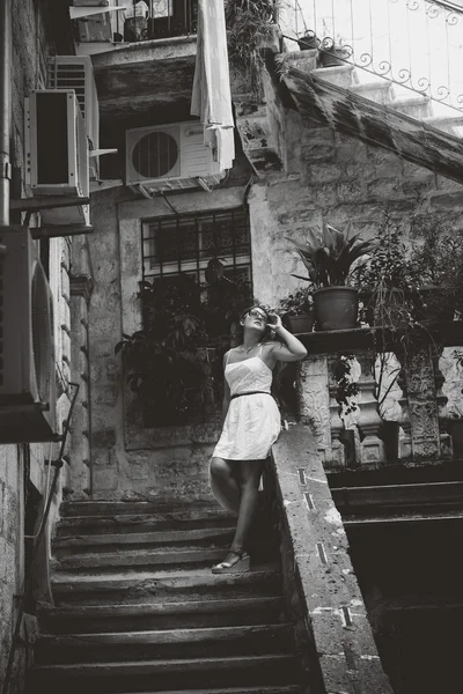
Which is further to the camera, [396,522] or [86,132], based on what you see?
[86,132]

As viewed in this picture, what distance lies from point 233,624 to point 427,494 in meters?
1.53

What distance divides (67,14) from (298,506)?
513 cm

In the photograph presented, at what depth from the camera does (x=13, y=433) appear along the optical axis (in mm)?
5121

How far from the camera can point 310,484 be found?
26.6ft

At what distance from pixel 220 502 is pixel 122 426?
3770mm

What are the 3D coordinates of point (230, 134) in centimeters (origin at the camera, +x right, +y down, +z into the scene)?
(0, -164, 947)

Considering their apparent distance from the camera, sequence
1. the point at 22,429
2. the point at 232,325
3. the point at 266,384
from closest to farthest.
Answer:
the point at 22,429 < the point at 266,384 < the point at 232,325

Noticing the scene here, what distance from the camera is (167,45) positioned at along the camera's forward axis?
11352 millimetres

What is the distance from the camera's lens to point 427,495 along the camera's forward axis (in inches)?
319

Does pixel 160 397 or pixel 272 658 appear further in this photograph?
pixel 160 397

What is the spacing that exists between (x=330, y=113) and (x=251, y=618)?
582cm

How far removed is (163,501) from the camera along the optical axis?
9.87 m

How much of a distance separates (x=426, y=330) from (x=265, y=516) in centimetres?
177

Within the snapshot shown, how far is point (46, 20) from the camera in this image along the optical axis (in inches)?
408

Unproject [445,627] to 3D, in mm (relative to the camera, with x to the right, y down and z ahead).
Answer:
(1397, 1836, 8023)

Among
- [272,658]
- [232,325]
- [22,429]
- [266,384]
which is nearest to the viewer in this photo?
[22,429]

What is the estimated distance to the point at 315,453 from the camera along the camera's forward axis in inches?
332

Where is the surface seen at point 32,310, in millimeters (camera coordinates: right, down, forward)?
(-824, -151, 5094)

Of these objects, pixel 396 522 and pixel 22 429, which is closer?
pixel 22 429

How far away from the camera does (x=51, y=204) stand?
6137mm

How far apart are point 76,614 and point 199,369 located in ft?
13.7

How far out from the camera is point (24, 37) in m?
9.00
